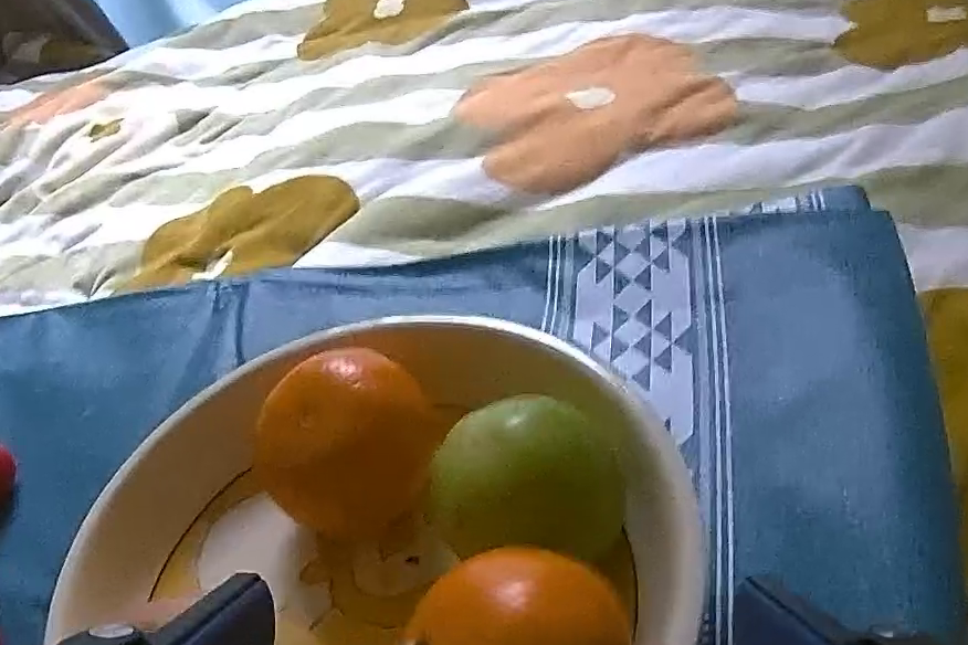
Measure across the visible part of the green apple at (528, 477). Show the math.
Real size ≈ 5.4 cm
Opposite edges: (430, 474), (627, 482)
Size in the image = sqrt((627 - 430)^2 + (482 - 474)^2) = 197 px
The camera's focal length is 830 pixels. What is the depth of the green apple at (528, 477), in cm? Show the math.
Distance from the camera = focal length * real size / size in the image = 830 * 5.4 / 197 = 22.8 cm
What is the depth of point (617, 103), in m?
0.781
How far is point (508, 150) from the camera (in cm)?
77.1
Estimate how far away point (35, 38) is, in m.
1.527
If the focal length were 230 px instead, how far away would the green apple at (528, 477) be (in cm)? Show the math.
Distance from the camera = focal length * real size / size in the image = 230 * 5.4 / 197 = 6.3 cm
